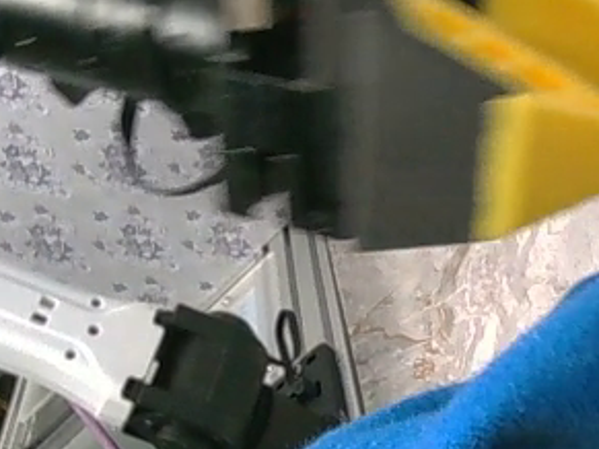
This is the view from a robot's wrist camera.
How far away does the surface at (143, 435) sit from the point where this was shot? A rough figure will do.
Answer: 47 cm
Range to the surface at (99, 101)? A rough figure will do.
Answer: 73 cm
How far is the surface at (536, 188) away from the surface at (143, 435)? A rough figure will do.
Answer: 36 cm
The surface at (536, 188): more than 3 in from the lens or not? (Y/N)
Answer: Y
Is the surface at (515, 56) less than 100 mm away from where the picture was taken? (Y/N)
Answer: N
